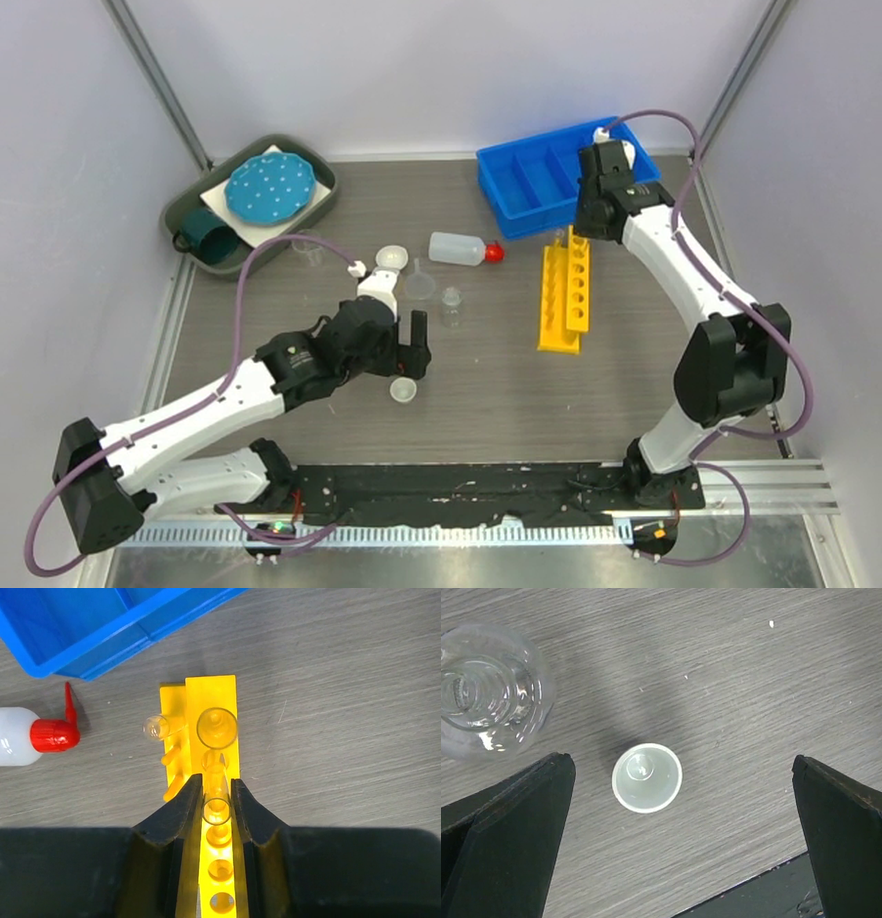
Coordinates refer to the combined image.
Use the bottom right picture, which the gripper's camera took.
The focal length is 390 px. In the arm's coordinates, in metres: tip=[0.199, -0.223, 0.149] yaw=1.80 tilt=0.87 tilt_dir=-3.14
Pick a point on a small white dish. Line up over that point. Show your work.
Small white dish: at (646, 777)
Where the gripper would land: (644, 741)
Offset right in the image ≈ 0.004 m
Offset up in the image ≈ -0.026 m
Image right, in the arm's axes = (cos(yaw), sin(yaw)) = (cos(1.80), sin(1.80)) = (-0.227, 0.974)
Image up, in the arm's axes = (-sin(yaw), cos(yaw)) = (-0.974, -0.227)
Move = offset right × image right + offset up × image up = 0.004 × (-0.227, 0.974) + (-0.026) × (-0.974, -0.227) = (0.024, 0.010) m
New position = tip + move = (0.199, -0.223) + (0.024, 0.010) = (0.223, -0.213) m
Length of the move = √(0.024² + 0.010²) = 0.026 m
Lined up to begin with (within 0.02 m)? 0.026 ≥ 0.02, so no
